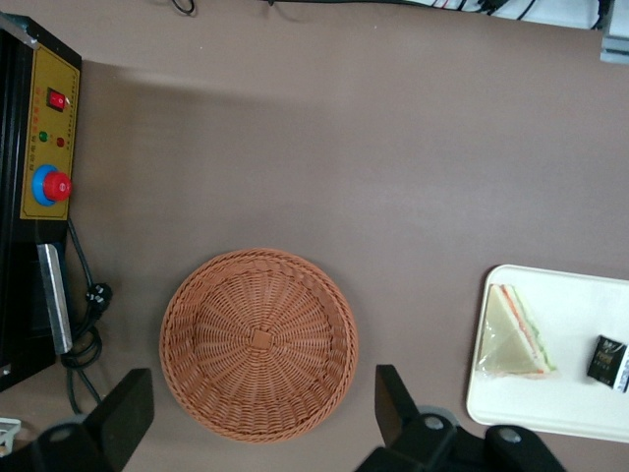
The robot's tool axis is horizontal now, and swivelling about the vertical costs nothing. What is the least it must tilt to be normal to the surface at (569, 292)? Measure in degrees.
90 deg.
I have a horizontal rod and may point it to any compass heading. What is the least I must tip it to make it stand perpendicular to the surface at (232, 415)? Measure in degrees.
44 deg.
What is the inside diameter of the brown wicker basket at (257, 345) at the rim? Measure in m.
0.274 m.
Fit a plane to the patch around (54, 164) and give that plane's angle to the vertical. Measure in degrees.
4 deg.
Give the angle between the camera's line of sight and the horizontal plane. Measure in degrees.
89 deg.
